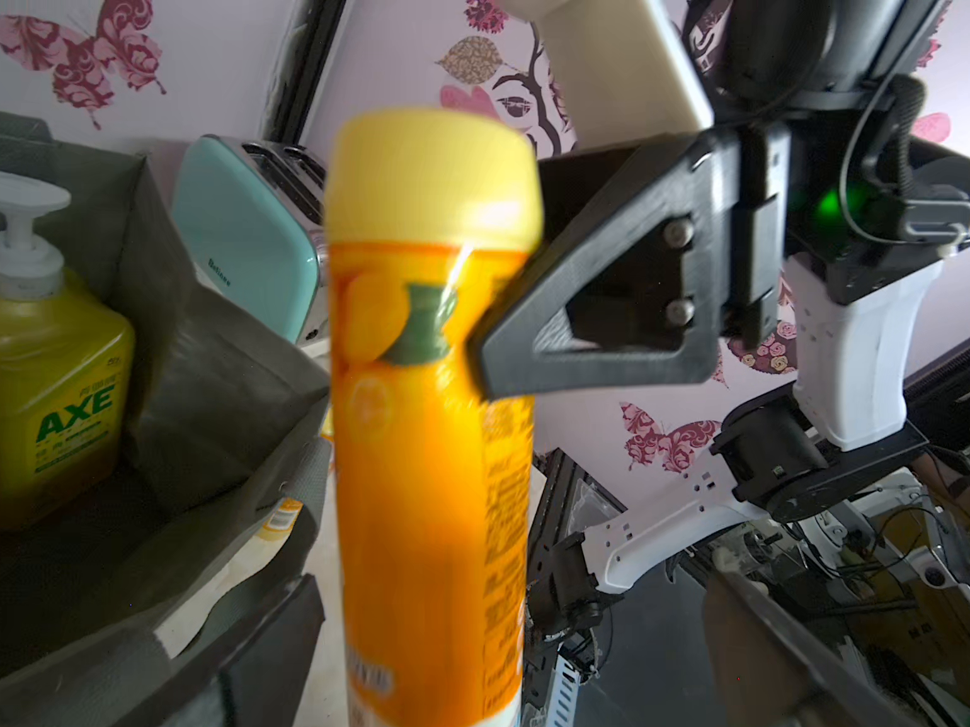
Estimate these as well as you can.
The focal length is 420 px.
Prompt: How far off are the gripper fingertips from the yellow AXE bottle at 24,366?
Response: Approximately 13.5 in

